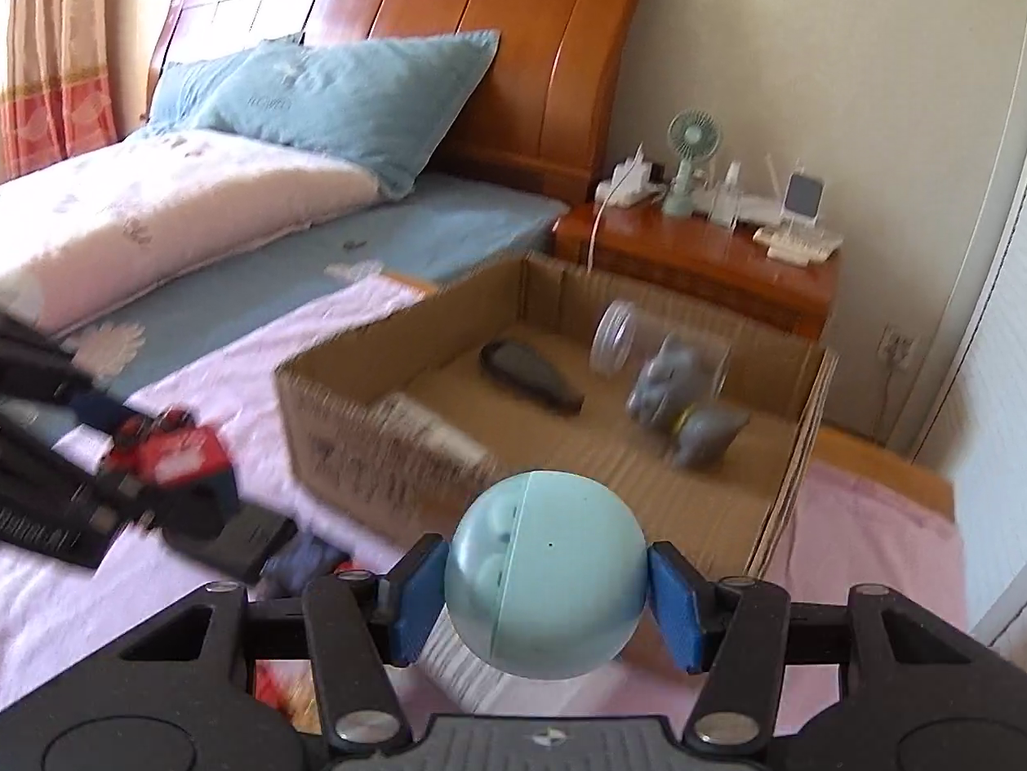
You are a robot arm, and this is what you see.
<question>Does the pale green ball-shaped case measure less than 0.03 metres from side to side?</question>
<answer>No.</answer>
